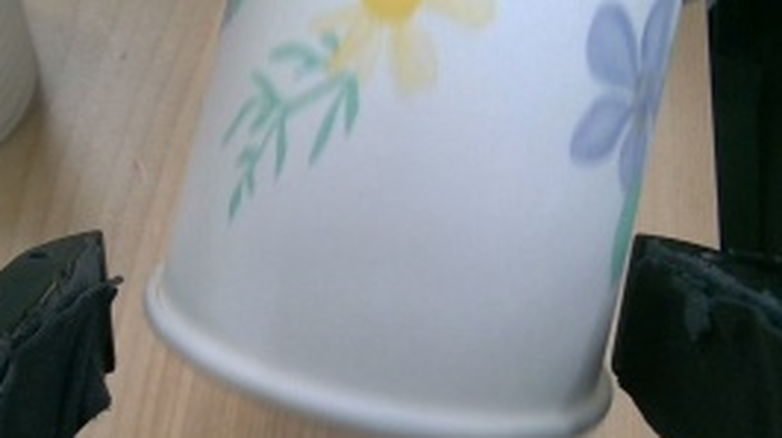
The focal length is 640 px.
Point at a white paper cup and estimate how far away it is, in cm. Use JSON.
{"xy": [389, 277], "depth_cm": 7.2}
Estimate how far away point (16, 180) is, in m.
0.187
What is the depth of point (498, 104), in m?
0.070
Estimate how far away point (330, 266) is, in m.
0.073
